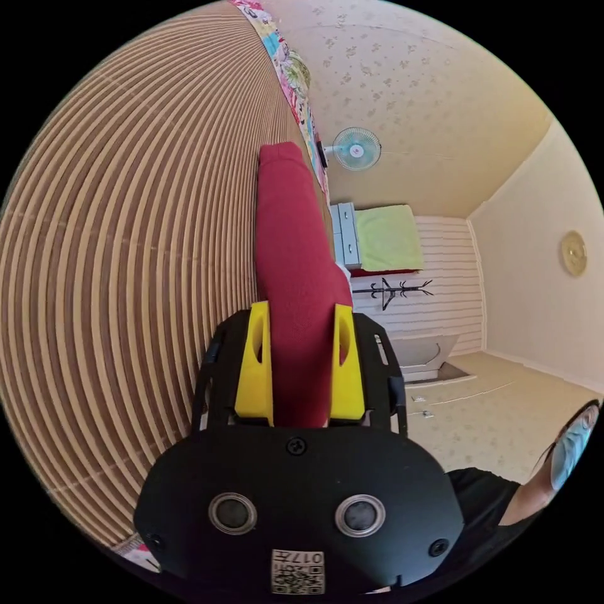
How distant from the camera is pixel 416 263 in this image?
2.372m

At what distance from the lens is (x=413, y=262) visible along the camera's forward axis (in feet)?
7.807

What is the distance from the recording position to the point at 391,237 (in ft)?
8.042

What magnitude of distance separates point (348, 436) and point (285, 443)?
0.020m

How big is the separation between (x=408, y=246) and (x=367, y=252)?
700 millimetres

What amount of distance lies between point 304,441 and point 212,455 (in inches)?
1.22

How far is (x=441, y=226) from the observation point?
8.615 feet

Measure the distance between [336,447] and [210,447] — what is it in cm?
4.1

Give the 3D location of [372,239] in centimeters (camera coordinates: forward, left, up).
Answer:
(250.7, -105.7, 107.3)

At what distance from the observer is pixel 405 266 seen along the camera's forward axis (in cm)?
240.7

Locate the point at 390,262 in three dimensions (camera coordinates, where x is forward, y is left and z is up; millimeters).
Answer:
(2454, -1303, 709)

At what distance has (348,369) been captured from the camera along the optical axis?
79 mm

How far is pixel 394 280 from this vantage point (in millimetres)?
2733

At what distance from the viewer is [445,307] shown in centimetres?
264.5

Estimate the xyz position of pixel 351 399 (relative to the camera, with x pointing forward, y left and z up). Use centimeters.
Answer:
(6.7, -2.0, -3.8)

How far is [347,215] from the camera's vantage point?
2.435 m

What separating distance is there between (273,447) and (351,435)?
0.025 m
